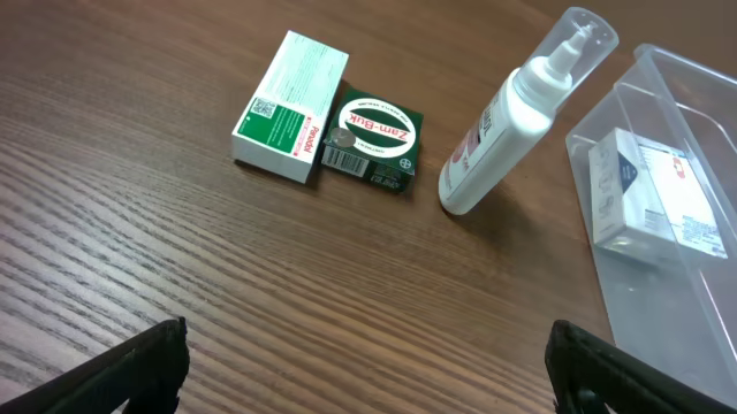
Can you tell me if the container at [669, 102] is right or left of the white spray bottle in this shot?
Right.
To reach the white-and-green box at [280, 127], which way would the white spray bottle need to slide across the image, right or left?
Left.
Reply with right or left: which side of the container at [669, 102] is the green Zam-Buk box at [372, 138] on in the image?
Left.
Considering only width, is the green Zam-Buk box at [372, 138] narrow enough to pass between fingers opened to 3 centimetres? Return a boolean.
False
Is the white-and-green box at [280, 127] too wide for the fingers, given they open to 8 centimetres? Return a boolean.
False
